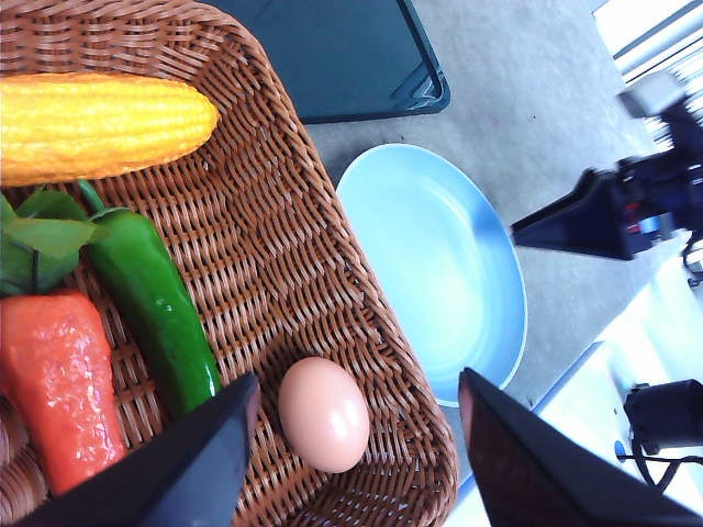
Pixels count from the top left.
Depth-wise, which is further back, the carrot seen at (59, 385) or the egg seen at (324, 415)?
The egg.
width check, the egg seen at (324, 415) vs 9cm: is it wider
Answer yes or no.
No.
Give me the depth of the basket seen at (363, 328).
275mm.
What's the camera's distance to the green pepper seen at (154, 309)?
220mm.
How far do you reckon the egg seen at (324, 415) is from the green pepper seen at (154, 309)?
95mm.
